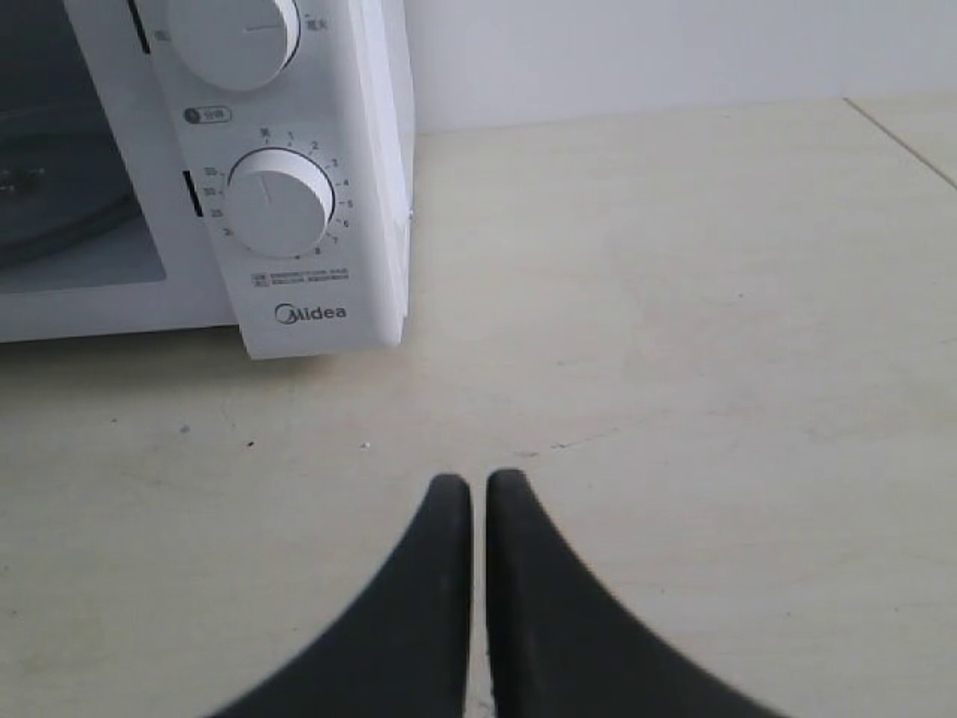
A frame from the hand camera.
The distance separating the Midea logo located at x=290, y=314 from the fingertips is 26.7 centimetres.
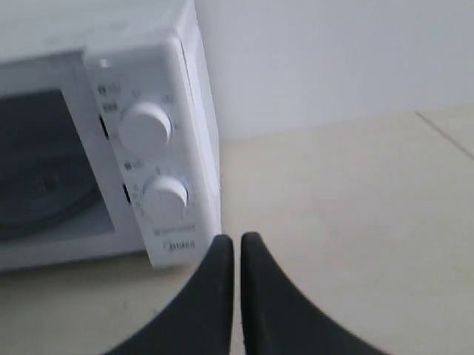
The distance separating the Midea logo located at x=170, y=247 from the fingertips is 30.4 centimetres.
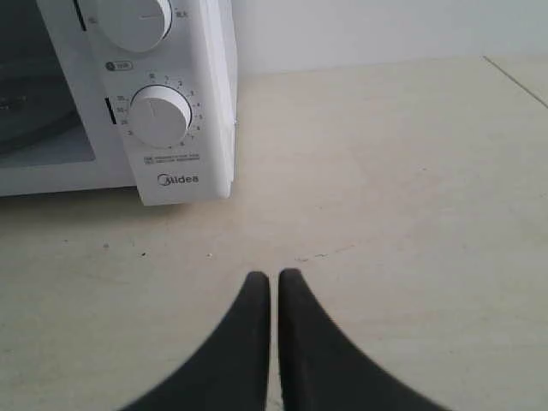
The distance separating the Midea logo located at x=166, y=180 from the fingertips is 26.7 centimetres.
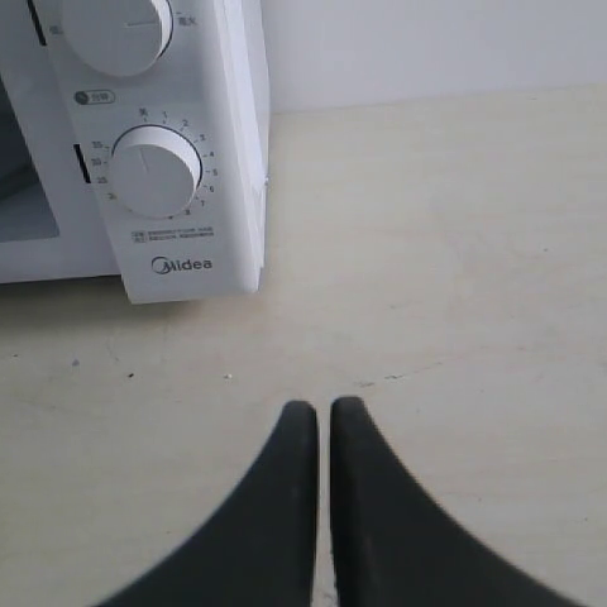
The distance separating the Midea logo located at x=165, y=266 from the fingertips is 26.7 centimetres.
